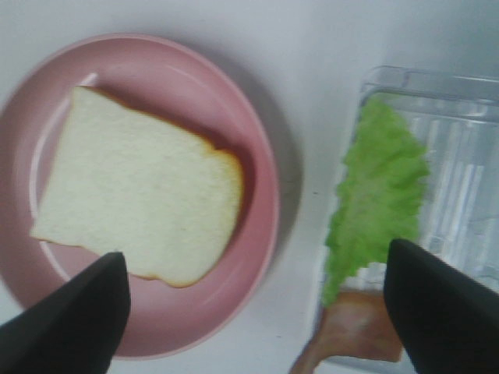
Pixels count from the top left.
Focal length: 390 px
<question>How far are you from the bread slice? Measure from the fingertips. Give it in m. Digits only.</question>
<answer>0.145</answer>
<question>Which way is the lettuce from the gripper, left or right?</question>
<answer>right</answer>
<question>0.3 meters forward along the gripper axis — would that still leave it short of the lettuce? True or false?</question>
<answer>False</answer>
